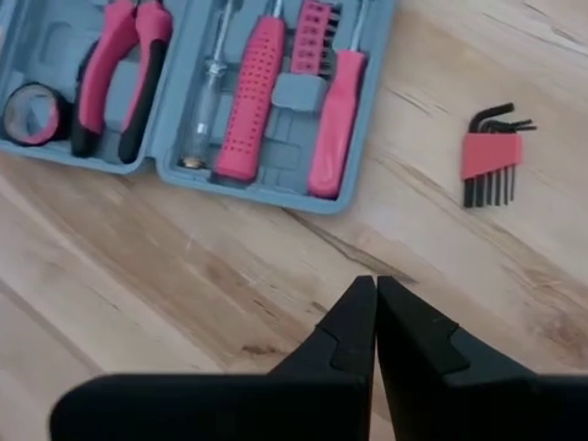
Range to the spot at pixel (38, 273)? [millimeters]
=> 285 mm
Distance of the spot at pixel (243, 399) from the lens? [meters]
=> 0.036 m
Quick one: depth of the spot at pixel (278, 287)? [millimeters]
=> 249 mm
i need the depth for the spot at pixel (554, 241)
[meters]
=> 0.218 m
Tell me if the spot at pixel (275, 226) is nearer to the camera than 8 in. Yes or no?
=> no
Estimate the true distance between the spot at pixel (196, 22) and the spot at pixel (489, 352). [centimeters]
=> 26.7 cm
